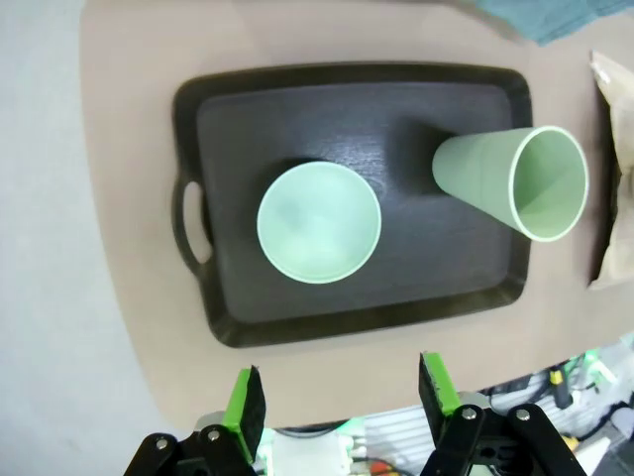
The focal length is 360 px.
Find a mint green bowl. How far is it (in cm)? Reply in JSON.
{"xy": [320, 210], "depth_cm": 36.5}
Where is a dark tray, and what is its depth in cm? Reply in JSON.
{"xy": [443, 262], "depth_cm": 45.1}
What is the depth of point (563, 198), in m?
0.266
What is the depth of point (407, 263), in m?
0.438
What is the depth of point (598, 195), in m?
0.481
